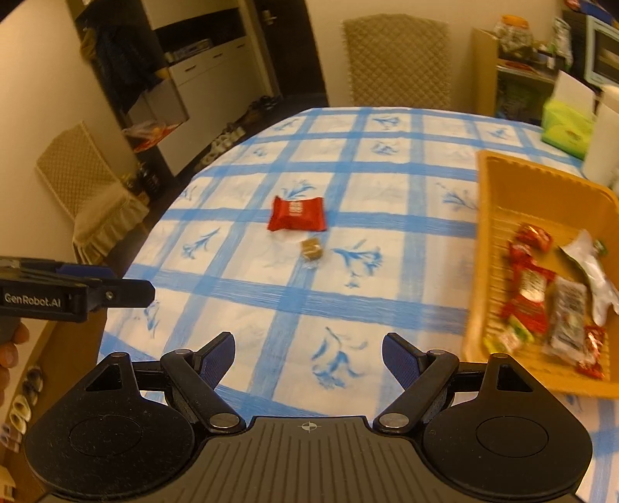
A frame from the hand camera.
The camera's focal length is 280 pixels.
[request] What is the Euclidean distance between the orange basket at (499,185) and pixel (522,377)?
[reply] ~0.315 m
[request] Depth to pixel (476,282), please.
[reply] ~0.189 m
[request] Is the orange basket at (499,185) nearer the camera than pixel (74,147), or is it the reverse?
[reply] the orange basket at (499,185)
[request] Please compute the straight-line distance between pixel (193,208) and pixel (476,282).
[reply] ~0.422 m
